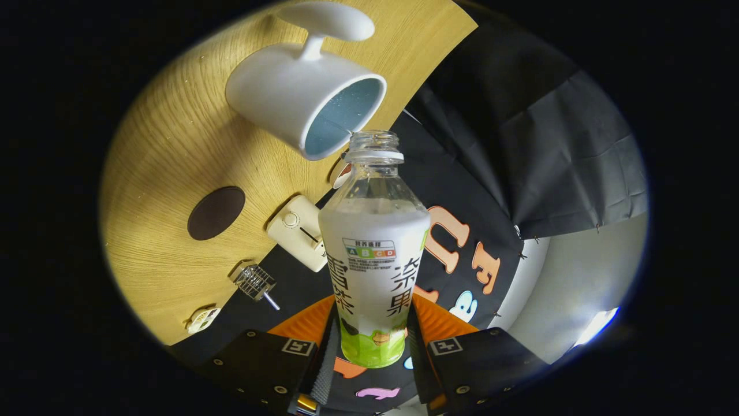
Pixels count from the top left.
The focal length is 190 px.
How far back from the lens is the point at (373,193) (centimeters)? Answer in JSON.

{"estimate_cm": 8.4}

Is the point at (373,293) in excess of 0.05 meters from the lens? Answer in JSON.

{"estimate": true}

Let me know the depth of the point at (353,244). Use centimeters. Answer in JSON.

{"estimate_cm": 7.9}

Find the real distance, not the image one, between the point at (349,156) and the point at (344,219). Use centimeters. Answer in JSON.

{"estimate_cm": 3.7}

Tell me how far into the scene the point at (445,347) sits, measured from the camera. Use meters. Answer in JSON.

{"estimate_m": 0.059}

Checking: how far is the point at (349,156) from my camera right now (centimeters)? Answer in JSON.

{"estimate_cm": 8.9}

